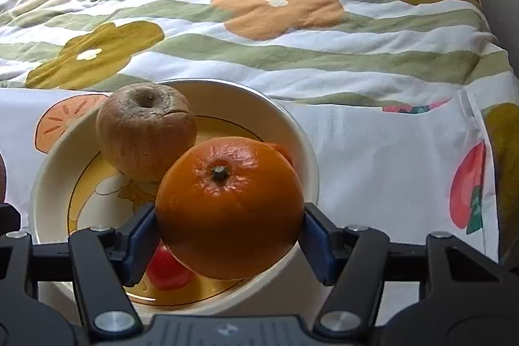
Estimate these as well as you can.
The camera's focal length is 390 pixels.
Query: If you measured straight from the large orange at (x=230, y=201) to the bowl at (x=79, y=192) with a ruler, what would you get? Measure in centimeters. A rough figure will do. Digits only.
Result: 20
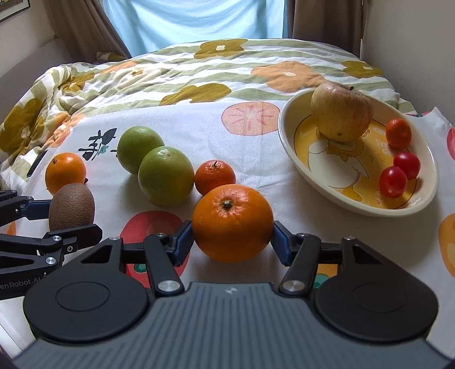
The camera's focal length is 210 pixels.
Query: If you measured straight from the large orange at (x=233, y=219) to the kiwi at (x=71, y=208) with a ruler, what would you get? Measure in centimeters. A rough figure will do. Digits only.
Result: 13
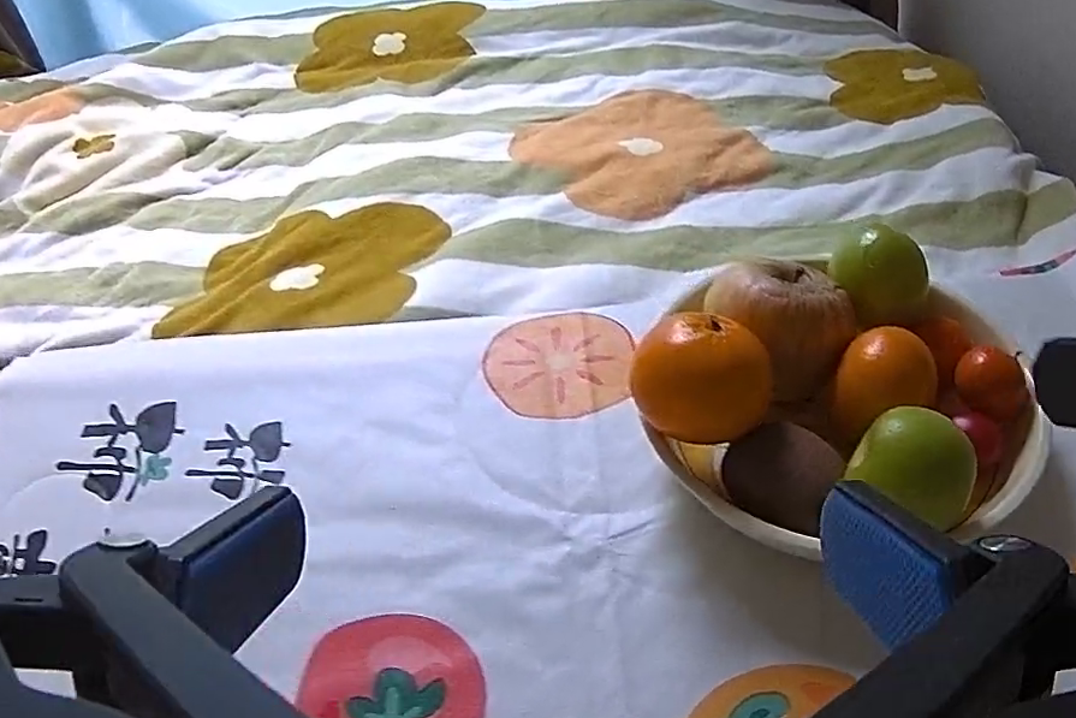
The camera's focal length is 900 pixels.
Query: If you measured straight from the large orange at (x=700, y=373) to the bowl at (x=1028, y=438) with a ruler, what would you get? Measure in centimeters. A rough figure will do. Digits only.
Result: 17
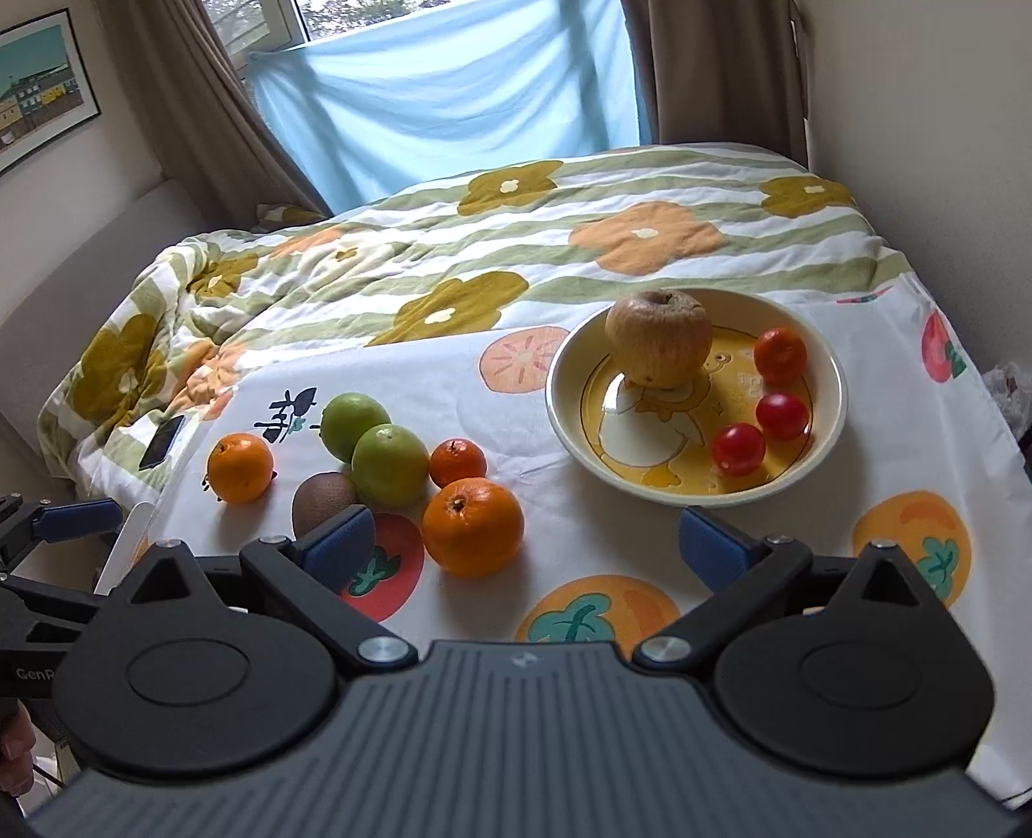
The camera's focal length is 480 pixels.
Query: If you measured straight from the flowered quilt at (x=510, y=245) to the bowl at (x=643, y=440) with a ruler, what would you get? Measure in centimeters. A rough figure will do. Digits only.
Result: 70
